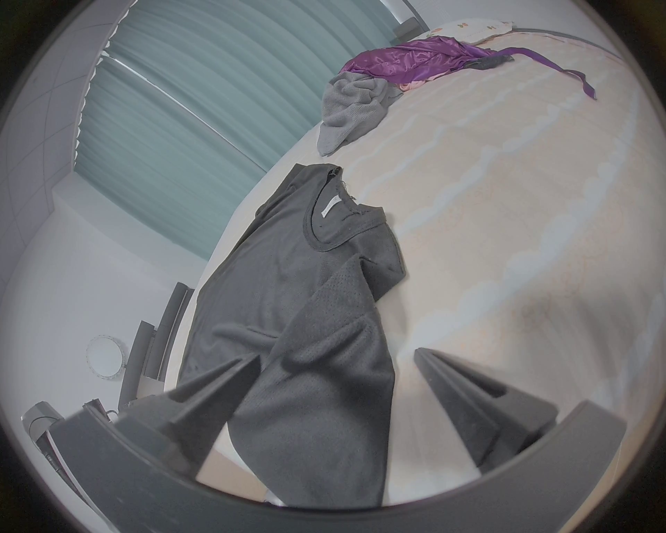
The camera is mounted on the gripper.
the spot at 274,284-the spot at 269,257 closer to camera: the spot at 274,284
depth to the spot at 287,246: 241 mm
the spot at 329,215/the spot at 462,216 closer to camera: the spot at 462,216
the spot at 330,196/the spot at 345,211 closer to camera: the spot at 345,211
3D dist the spot at 287,246 to the spot at 329,215: 75 mm
